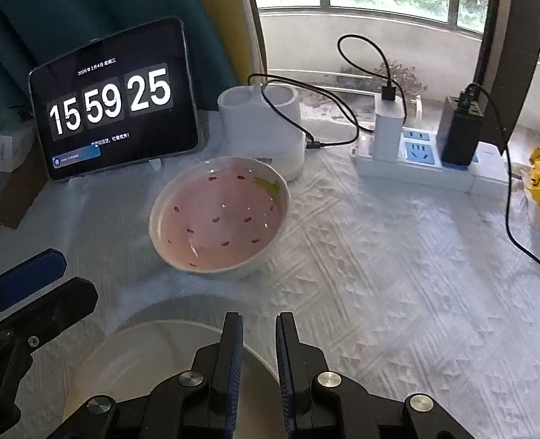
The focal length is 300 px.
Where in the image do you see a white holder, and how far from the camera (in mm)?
[262, 127], 322 mm

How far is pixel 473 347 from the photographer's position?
0.20 meters

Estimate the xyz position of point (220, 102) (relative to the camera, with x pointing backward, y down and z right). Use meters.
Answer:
(-0.322, -0.133, -0.055)

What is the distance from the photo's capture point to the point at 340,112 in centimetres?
37.2

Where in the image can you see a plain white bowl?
(145,387)

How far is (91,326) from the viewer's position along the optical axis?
248 millimetres

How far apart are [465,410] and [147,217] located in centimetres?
36.8

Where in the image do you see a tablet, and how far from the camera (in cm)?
(113,103), 33.0 cm

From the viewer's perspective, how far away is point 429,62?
4.467 ft

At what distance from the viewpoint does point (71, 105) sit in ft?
1.07

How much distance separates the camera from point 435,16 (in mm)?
1268

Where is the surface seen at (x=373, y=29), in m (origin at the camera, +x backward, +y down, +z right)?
(-1.373, -1.070, 0.580)

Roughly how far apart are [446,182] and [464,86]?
1.59 m

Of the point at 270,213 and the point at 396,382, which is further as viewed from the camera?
the point at 270,213

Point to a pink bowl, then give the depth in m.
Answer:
(221, 220), 0.301 m

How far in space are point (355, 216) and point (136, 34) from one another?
335mm

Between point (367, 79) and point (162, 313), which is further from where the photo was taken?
point (367, 79)

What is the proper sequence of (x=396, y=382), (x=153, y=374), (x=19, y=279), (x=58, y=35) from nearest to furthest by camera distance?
(x=19, y=279)
(x=396, y=382)
(x=153, y=374)
(x=58, y=35)

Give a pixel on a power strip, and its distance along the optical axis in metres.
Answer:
[414,157], 0.299 metres

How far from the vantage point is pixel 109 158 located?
360mm

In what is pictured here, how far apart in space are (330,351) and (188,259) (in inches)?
5.83

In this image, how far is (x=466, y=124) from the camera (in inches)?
9.60
